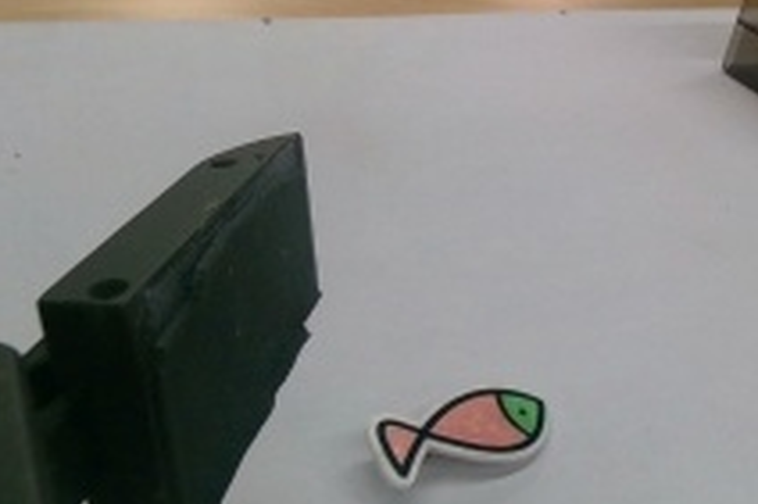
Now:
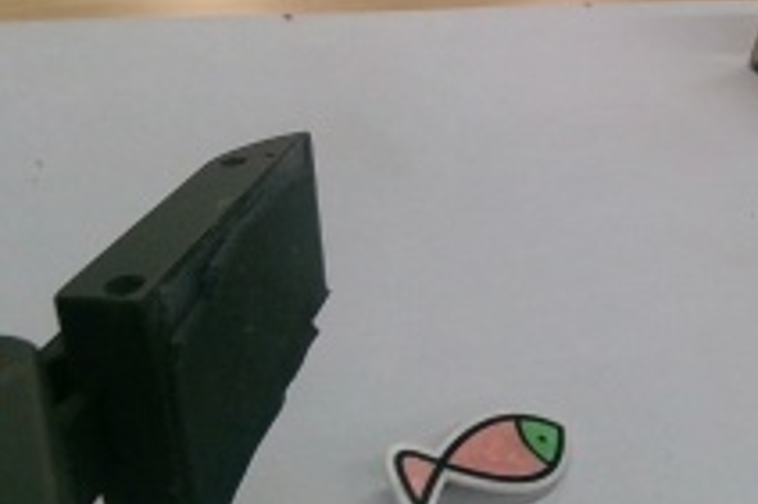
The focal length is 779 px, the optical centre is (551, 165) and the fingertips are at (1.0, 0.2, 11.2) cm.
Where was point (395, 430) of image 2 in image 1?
[377, 403]
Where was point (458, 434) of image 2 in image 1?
[440, 406]
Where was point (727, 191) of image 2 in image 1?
[702, 185]
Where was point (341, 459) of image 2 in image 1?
[325, 431]
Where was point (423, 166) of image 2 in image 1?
[404, 161]
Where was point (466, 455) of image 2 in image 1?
[448, 426]
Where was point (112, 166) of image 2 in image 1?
[91, 159]
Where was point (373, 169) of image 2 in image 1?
[354, 164]
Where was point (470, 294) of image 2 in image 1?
[450, 278]
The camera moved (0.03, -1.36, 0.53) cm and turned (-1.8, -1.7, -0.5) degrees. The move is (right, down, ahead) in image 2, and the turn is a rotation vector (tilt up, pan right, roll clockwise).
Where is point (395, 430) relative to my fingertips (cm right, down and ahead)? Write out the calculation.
Match in image 1: (377, 403)
Lens distortion: small
Without the rotation = (377, 403) rotated by (1.8, 1.7, 0.5) degrees = (401, 374)
Shift in y = 374 - 430 = -56 px
Pixels from centre = 374 - 165 = 209 px
Depth = (focal length × move down - pixels from centre × move ahead) / shift = (779 × (-1.36) - 209 × 0.53) / (-56) = (-1059.44 - 110.77) / (-56) = -1170.21 / (-56) = 20.9 cm
Right of the camera = (x - centre x) × depth / focal length = (395 - 551) × 20.9 / 779 = -4.2 cm
Down from the camera = (y - centre y) × depth / focal length = (430 - 165) × 20.9 / 779 = 7.1 cm
Offset = (right, down, depth) - fingertips = (-4.2, 7.1, 20.9) - (1.0, 0.2, 11.2) = (-5.2, 6.9, 9.7) cm
If I closed now, would that point be between the fingertips? no
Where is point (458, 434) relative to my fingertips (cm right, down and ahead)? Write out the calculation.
Match in image 1: (440, 406)
Lens distortion: small
Without the rotation = (440, 406) rotated by (1.8, 1.7, 0.5) degrees = (462, 378)
Shift in y = 378 - 434 = -56 px
Pixels from centre = 378 - 165 = 213 px
Depth = (focal length × move down - pixels from centre × move ahead) / shift = (779 × (-1.36) - 213 × 0.53) / (-56) = (-1059.44 - 112.89) / (-56) = -1172.33 / (-56) = 20.9 cm
Right of the camera = (x - centre x) × depth / focal length = (458 - 551) × 20.9 / 779 = -2.5 cm
Down from the camera = (y - centre y) × depth / focal length = (434 - 165) × 20.9 / 779 = 7.2 cm
Offset = (right, down, depth) - fingertips = (-2.5, 7.2, 20.9) - (1.0, 0.2, 11.2) = (-3.5, 7.0, 9.7) cm
If I closed now, would that point be between the fingertips? no
